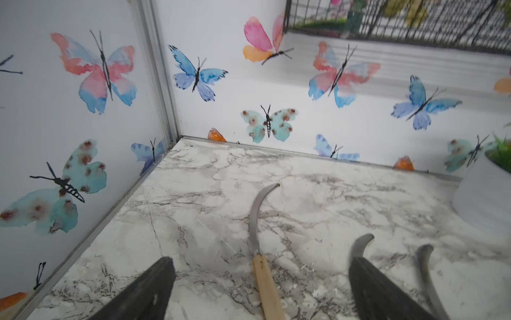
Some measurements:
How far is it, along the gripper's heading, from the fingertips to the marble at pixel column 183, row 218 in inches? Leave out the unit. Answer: 6.9
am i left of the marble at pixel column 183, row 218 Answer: no
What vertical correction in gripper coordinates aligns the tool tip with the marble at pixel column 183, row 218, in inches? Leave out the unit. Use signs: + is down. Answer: 5.2
